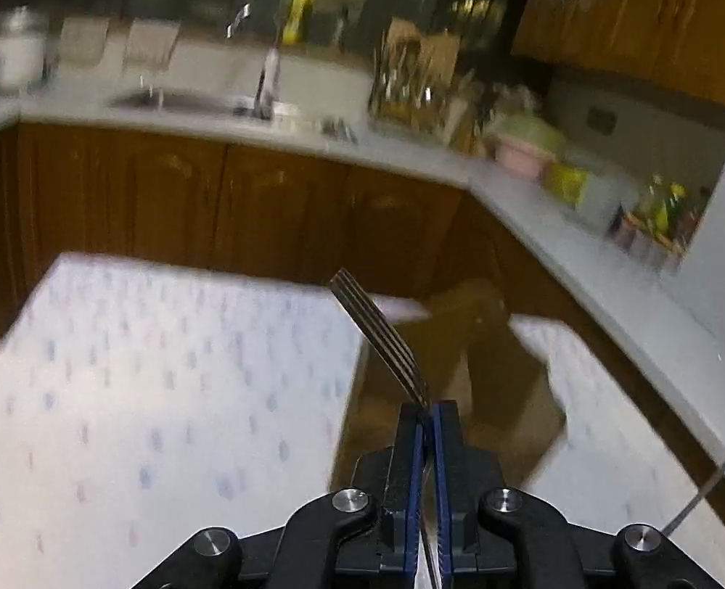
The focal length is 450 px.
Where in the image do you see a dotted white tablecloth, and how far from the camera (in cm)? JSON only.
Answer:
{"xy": [139, 404], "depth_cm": 36.2}

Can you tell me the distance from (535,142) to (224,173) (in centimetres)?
113.5

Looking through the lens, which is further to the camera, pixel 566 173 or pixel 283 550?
pixel 566 173

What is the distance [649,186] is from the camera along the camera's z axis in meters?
1.103

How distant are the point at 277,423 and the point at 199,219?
1002 mm

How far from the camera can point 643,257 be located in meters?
0.989

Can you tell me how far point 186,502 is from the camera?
0.968 ft

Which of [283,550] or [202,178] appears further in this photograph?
[202,178]

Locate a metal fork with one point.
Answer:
(381, 341)

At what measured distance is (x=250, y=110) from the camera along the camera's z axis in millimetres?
1401

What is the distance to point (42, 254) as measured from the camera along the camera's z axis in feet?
3.954

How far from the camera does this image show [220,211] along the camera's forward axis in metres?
1.243

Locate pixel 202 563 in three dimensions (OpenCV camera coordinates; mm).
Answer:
(-29, 46, 65)

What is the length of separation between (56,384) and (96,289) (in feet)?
0.540

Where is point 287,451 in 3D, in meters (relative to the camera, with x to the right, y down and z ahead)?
(-0.067, 0.134, 0.366)

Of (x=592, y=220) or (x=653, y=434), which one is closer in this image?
(x=653, y=434)

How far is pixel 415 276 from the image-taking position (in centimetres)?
143.9

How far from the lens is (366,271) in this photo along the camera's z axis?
55.41 inches

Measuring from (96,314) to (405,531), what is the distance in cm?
48.2
